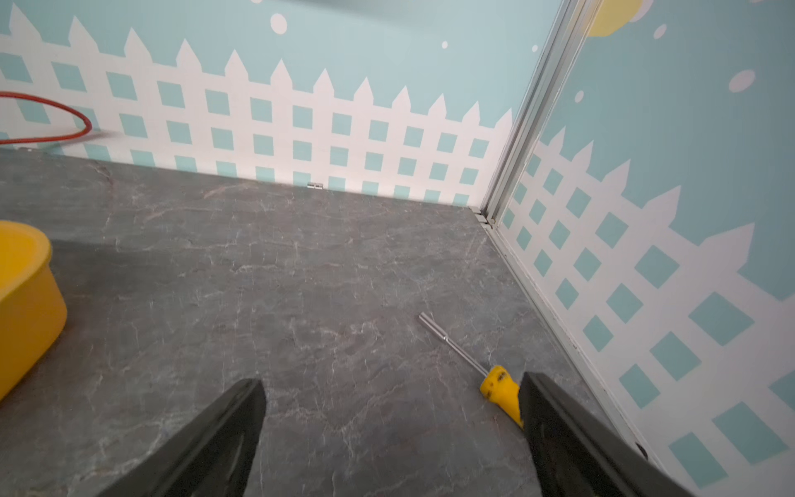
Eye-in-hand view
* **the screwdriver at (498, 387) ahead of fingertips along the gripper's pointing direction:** 0.089 metres.
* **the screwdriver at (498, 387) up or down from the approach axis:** Down.
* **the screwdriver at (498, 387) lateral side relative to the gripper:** Right.
